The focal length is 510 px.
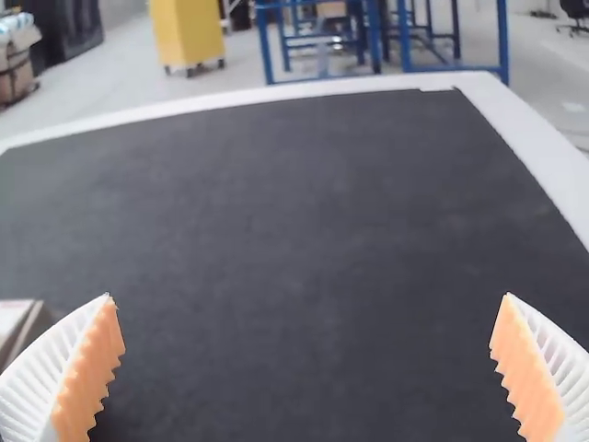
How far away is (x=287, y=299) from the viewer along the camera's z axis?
1.393 ft

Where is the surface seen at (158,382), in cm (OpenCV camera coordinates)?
(-10.7, 11.3, 35.3)

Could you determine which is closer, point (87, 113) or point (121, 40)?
point (87, 113)

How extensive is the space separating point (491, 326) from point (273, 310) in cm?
17.8

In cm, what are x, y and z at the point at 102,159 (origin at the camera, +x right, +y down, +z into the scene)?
(-34.1, -12.4, 80.3)

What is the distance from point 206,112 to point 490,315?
72.0 centimetres

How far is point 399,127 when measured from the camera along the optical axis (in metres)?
0.746

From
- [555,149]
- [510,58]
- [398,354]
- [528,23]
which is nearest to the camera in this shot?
[398,354]

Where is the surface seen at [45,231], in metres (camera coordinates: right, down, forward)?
(-0.342, 0.000, 0.598)

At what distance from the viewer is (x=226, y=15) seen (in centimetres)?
627.7

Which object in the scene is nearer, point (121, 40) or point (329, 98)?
point (329, 98)

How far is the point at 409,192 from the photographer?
562 millimetres

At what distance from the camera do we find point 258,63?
14.657 feet

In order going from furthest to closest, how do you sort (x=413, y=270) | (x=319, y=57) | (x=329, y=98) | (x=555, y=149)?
1. (x=319, y=57)
2. (x=329, y=98)
3. (x=555, y=149)
4. (x=413, y=270)

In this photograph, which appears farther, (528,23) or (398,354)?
(528,23)

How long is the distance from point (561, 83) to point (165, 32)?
3537 mm

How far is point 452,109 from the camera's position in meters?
0.803

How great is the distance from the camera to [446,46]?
426.2 cm

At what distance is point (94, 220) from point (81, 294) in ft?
0.546

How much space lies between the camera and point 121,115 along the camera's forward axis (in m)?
1.044

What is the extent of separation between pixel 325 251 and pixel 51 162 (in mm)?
642

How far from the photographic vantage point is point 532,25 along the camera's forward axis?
5.988 m

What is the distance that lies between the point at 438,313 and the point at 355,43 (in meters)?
4.127
